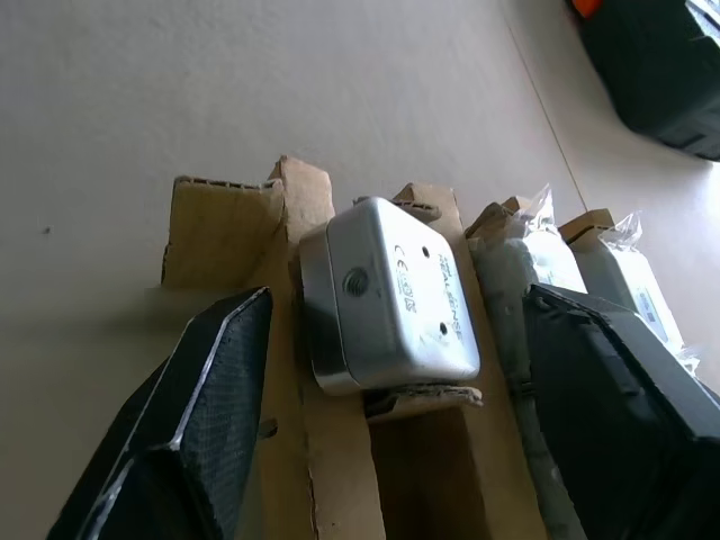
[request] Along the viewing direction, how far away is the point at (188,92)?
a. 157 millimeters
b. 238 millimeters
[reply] a
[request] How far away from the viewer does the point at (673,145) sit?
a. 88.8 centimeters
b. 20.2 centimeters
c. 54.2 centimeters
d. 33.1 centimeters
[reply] d
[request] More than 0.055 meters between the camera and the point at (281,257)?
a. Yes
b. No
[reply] a
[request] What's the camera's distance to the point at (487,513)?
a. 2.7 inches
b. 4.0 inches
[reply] b
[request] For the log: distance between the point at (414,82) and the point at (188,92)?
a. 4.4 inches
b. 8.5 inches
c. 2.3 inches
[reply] a
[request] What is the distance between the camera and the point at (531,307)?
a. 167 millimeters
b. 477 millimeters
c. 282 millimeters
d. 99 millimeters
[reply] d
